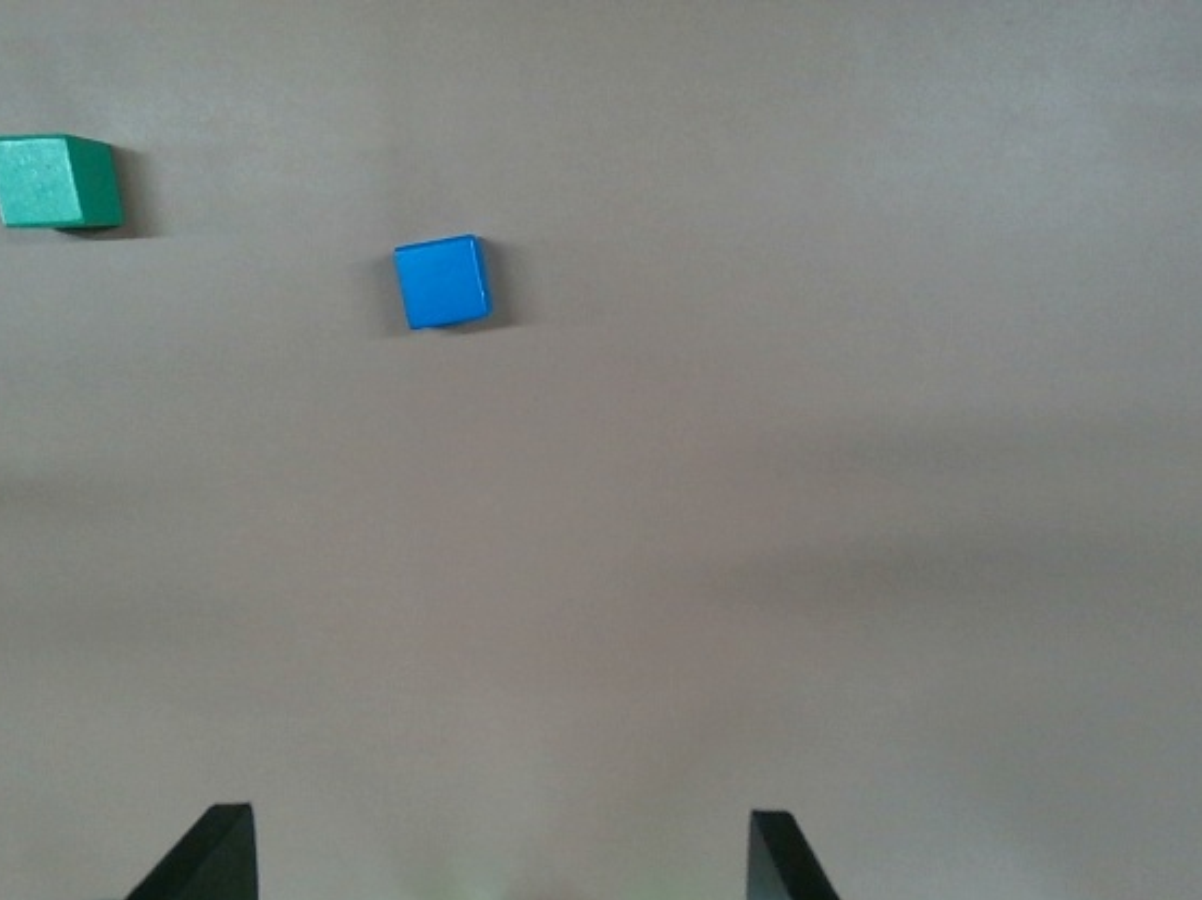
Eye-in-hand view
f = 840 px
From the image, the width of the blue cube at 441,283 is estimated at 57 millimetres.
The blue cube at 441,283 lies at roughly 518 millimetres from the camera.
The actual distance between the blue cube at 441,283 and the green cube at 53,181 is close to 233 millimetres.
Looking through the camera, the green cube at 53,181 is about 489 millimetres away.
